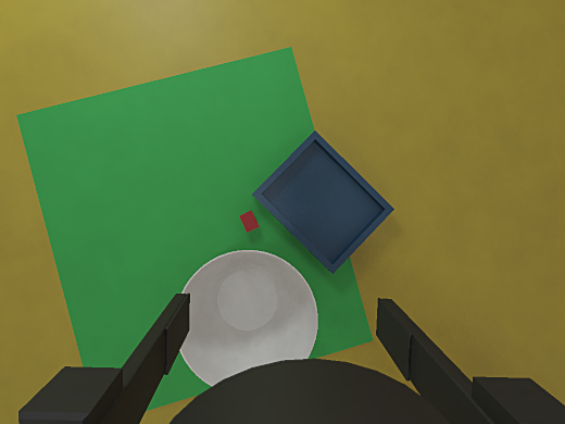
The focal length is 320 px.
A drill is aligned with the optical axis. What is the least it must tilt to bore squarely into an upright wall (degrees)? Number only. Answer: 84
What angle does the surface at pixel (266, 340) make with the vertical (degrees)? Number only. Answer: 32
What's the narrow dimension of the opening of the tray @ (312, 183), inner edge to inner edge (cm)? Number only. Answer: 9.8
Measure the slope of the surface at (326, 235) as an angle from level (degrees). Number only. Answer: 0
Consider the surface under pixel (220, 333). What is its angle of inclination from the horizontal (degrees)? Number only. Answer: 58
